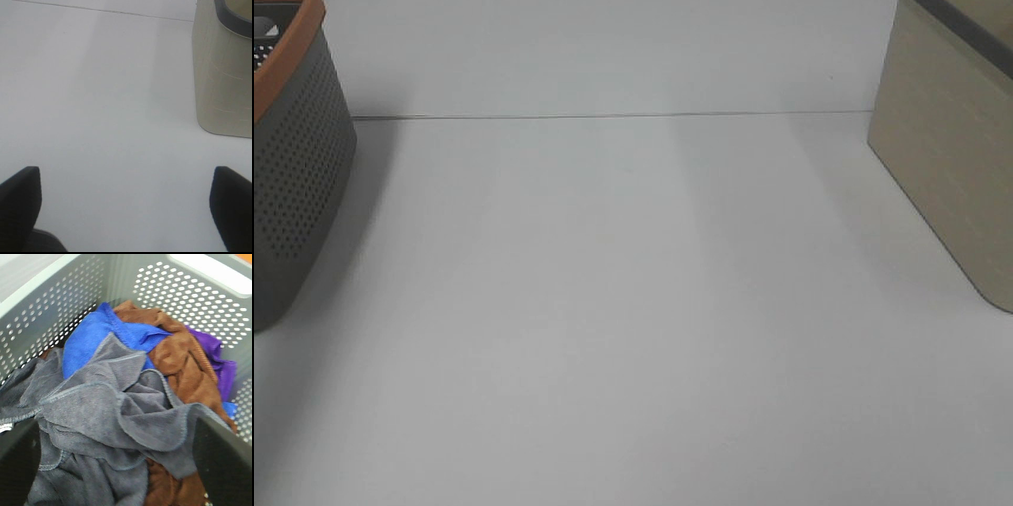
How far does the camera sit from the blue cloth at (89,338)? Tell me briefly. Around 12.7 in.
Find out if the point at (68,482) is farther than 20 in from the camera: no
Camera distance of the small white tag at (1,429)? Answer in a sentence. That's 10.5 in.
